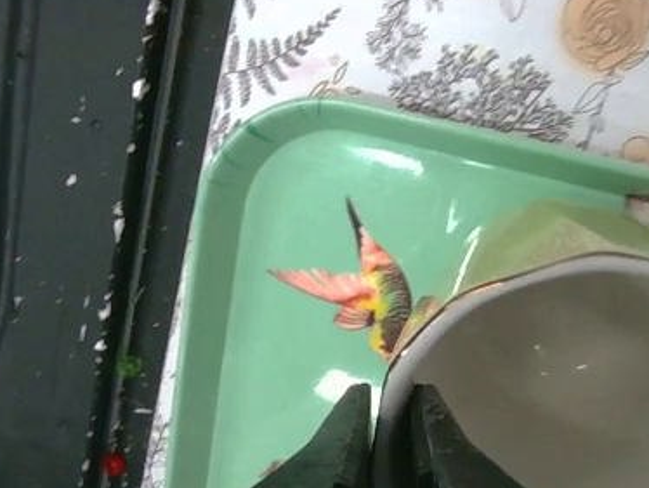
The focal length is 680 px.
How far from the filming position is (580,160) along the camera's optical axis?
201 mm

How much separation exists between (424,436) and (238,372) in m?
0.162

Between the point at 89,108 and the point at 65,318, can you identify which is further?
the point at 65,318

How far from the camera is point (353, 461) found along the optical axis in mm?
100

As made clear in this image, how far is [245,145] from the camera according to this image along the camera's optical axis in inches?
8.88

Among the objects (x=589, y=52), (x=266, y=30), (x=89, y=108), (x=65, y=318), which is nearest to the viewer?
(x=589, y=52)

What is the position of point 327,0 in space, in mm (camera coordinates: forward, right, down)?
(225, 1, -76)

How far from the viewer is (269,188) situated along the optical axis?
0.239 metres

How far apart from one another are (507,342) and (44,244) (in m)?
0.179

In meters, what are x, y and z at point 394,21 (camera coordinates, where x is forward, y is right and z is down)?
(0.222, 0.023, -0.070)

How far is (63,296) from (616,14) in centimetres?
22.0

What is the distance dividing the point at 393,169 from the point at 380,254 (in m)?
0.029

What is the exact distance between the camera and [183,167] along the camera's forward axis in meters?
0.252

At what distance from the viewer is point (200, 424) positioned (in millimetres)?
263

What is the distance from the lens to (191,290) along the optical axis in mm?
241

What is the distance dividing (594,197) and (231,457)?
6.62 inches

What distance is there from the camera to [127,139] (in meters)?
0.252

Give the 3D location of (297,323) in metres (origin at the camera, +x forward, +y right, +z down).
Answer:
(0.248, -0.009, 0.029)

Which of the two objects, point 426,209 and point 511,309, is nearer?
point 511,309

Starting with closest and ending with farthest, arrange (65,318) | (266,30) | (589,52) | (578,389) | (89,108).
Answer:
(578,389) → (589,52) → (266,30) → (89,108) → (65,318)

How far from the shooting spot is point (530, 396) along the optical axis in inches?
7.31

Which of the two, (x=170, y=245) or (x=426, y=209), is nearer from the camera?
(x=426, y=209)

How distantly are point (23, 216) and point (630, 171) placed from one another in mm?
215
